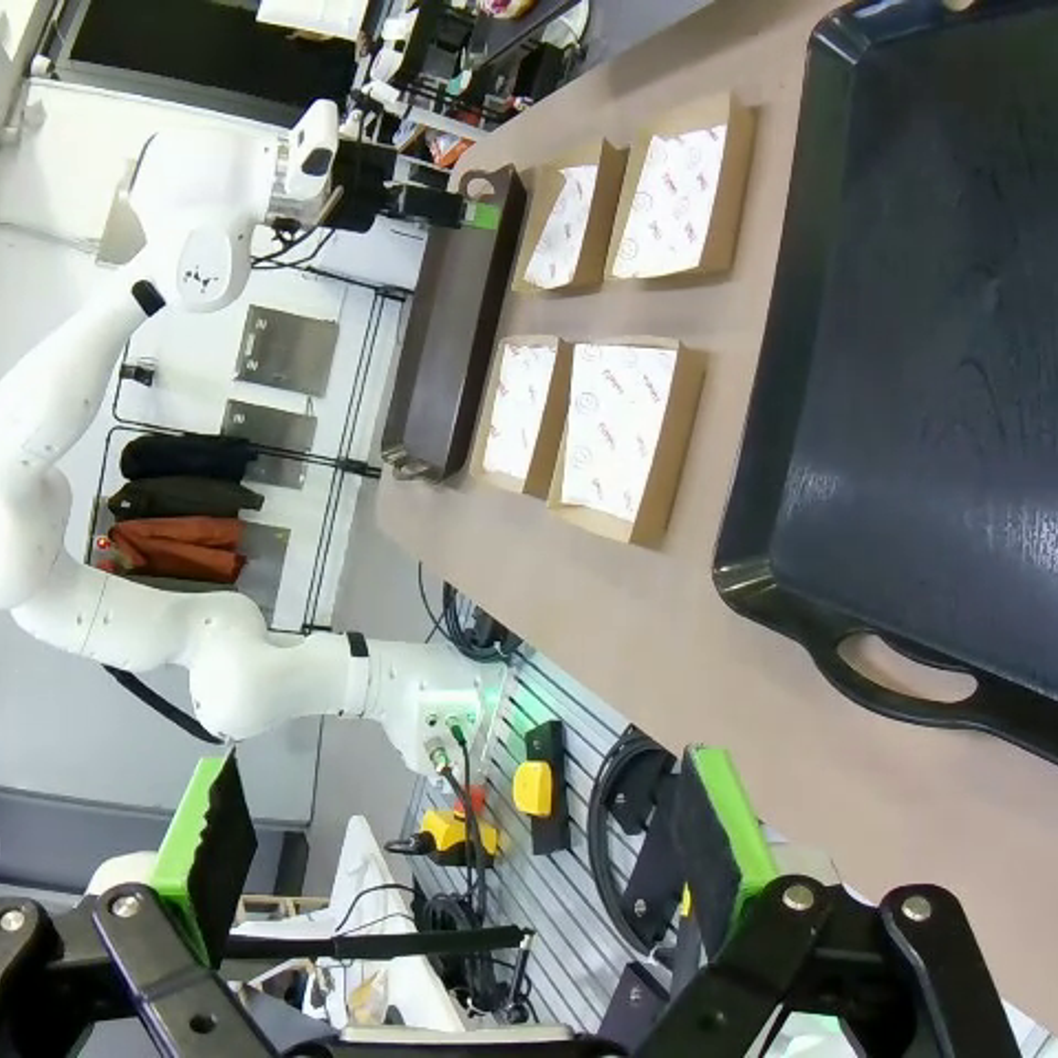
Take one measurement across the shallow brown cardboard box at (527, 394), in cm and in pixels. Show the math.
Real span ≈ 15.2 cm
Endpoints: (507, 490), (540, 335)
Span in the image = √((540 − 507)² + (490 − 335)²) = 158 px
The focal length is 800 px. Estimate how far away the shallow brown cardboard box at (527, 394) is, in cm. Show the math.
Depth = focal length × real span ÷ span in the image = 800 × 15.2 ÷ 158 = 77.0 cm
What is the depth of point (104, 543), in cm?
368.5
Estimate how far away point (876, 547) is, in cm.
36.7
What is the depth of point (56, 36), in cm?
319.1
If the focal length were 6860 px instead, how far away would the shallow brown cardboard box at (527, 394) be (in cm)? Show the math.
Depth = focal length × real span ÷ span in the image = 6860 × 15.2 ÷ 158 = 659.9 cm
